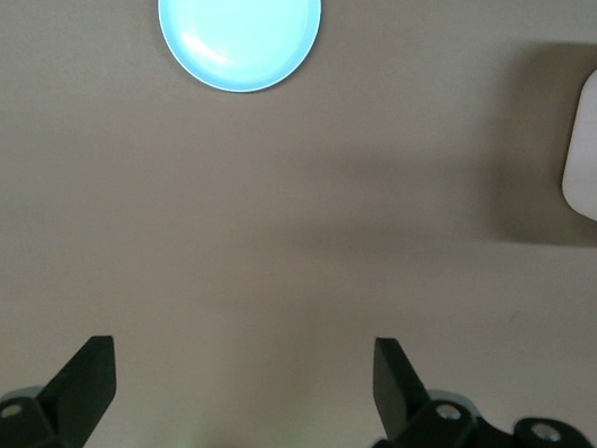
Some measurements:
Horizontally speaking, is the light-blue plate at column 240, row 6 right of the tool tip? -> Nope
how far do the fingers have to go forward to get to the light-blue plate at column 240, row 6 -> 37.0cm
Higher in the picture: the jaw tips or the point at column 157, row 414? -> The jaw tips
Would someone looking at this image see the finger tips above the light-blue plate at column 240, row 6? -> Nope
